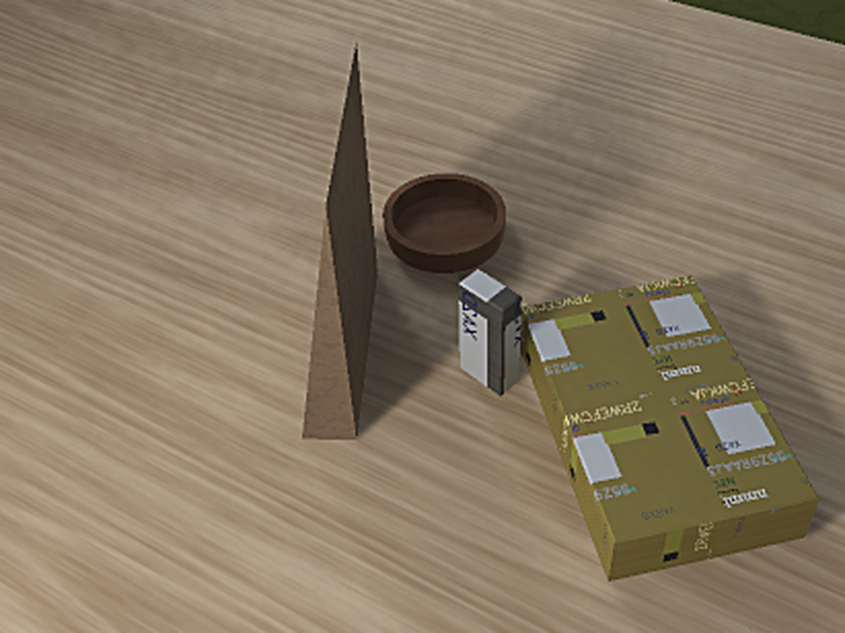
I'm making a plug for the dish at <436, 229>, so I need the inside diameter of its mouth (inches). 2.1 inches.
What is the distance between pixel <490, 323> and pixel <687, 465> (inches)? 3.7 inches.
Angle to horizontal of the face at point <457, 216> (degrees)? 0°.
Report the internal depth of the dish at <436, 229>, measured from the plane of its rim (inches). 0.4 inches.
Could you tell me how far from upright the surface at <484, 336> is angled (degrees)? 0°.
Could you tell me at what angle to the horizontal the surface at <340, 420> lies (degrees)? 90°.
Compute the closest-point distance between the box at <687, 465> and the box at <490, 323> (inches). 0.2 inches.
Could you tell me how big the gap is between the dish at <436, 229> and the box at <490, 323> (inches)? 2.0 inches.
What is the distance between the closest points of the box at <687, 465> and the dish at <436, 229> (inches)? 2.1 inches.
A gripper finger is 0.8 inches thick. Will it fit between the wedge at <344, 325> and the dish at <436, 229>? No.
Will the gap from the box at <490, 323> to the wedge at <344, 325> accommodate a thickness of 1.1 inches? Yes.
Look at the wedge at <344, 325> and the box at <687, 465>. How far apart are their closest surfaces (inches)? 2.7 inches.
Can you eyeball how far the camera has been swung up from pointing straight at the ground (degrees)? 43°.
